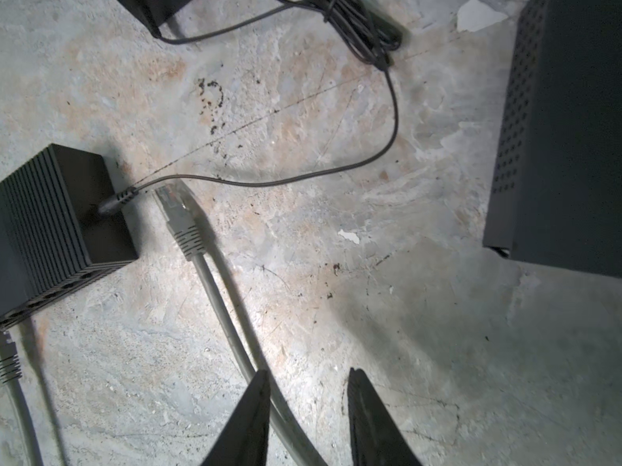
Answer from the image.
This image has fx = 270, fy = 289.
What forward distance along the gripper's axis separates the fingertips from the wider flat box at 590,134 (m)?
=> 0.036 metres
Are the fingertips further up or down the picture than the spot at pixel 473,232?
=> down
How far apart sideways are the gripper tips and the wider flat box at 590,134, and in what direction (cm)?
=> right: 10.1 centimetres
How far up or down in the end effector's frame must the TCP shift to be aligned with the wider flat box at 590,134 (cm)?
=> up: 7.4 centimetres
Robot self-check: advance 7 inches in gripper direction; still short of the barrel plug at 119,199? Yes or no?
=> no
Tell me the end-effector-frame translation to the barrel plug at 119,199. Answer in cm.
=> left: 10.1 centimetres; up: 3.7 centimetres; forward: 7.5 centimetres
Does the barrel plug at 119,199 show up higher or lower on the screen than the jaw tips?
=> higher
